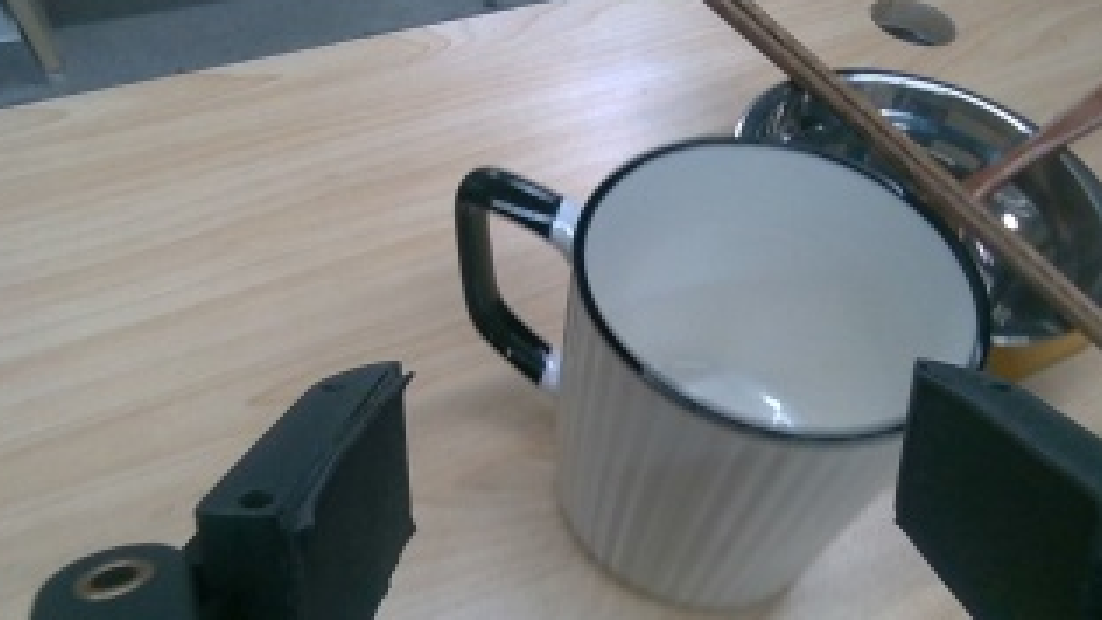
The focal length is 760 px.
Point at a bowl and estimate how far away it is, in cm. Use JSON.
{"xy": [1054, 204], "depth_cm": 26.9}
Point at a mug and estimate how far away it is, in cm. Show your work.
Pixel: (774, 281)
Endpoints: (704, 143), (764, 597)
Size in the image = √((764 − 704)² + (597 − 143)²) = 458 px
True size ≈ 11.9 cm
Distance from the camera = focal length × true size ÷ size in the image = 760 × 11.9 ÷ 458 = 19.7 cm
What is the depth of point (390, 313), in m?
0.265
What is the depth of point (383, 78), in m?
0.344
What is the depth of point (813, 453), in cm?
14.4
